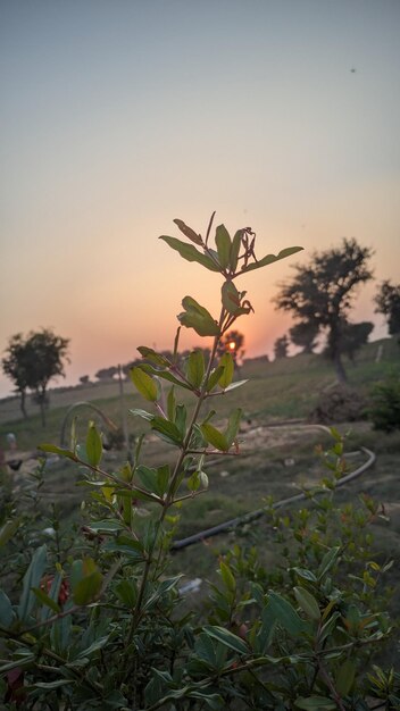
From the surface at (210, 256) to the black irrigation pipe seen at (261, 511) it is 4.1m.
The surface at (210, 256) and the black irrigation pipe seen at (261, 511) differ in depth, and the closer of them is the surface at (210, 256).
